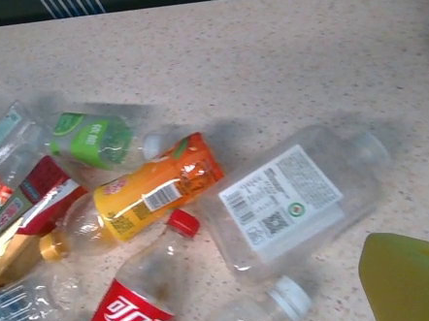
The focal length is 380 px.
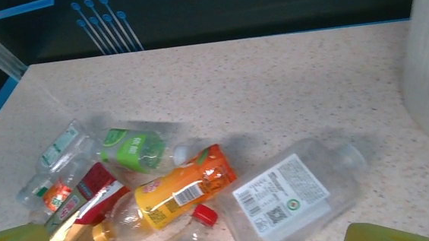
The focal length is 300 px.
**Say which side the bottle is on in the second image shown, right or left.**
Right

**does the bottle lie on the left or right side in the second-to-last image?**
Right

